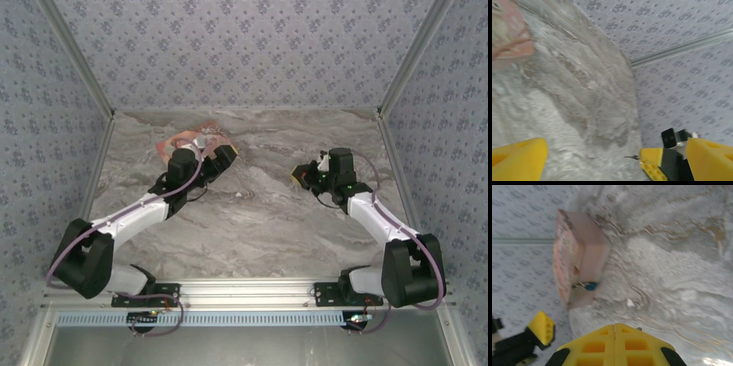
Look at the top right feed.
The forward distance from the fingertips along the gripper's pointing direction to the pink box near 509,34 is 0.106 meters.
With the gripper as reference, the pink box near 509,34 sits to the left.
